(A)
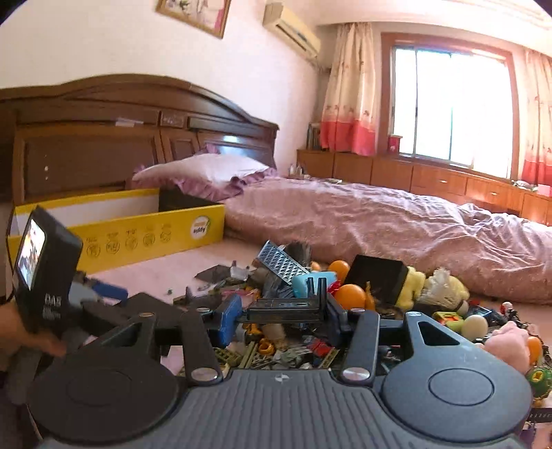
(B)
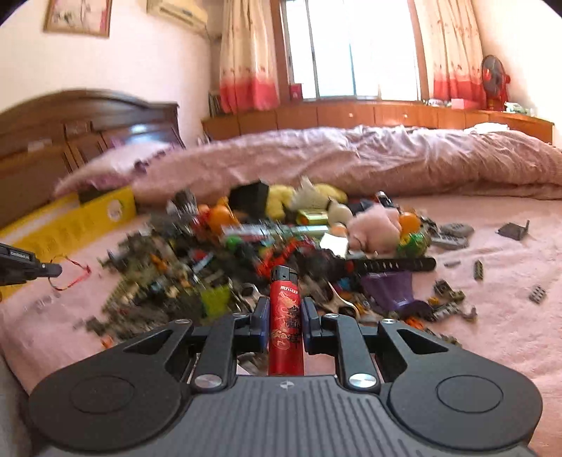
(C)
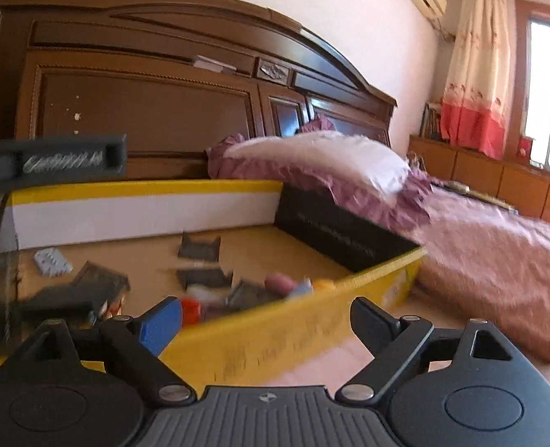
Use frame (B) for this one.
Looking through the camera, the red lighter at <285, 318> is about 5 inches away.
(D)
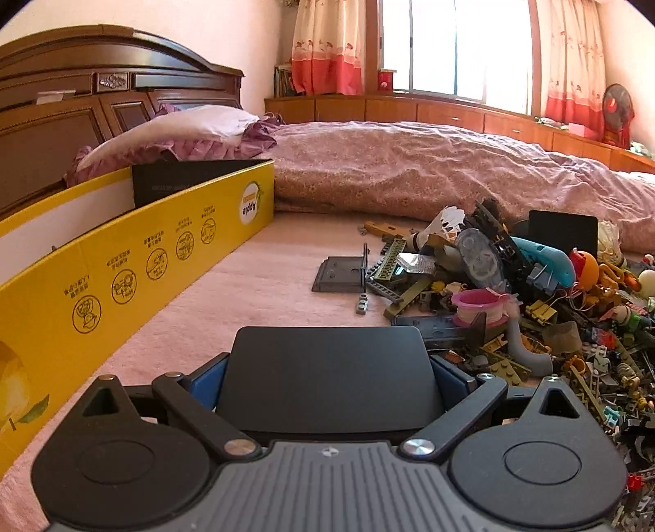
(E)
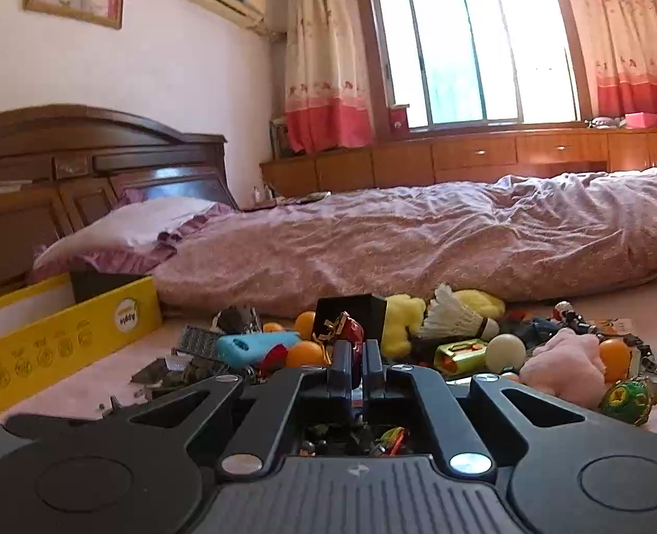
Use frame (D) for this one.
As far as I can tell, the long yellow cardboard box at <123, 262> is 7 inches from the camera.
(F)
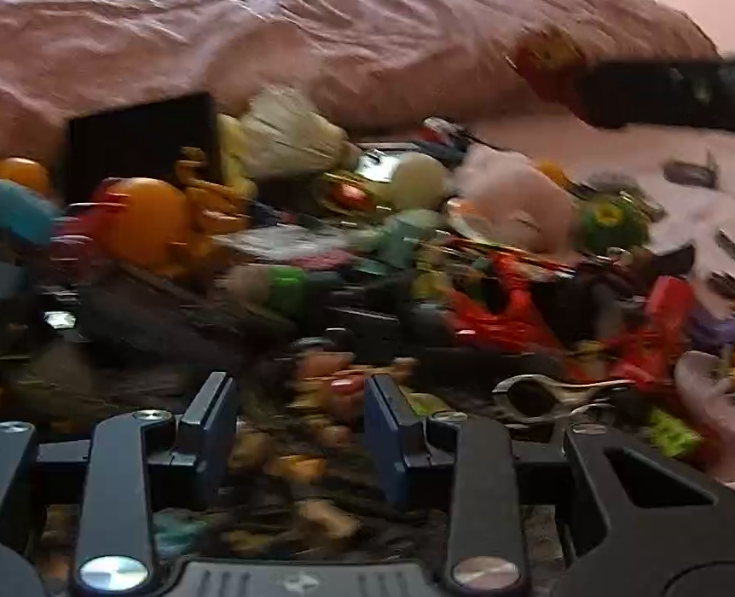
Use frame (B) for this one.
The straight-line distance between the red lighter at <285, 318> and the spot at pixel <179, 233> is 12 inches.
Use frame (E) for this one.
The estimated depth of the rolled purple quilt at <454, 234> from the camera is 23 inches.
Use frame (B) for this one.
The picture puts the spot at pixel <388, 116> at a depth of 83 inches.
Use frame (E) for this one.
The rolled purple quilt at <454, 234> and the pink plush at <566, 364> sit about 13 inches from each other.
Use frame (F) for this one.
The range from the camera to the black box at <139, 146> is 13 inches.
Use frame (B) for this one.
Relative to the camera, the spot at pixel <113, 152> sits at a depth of 34 inches.
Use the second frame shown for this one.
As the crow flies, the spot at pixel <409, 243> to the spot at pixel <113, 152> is 44 inches.
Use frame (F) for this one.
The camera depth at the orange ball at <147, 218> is 10 inches.
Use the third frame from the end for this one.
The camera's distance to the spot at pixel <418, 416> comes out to 4 inches.
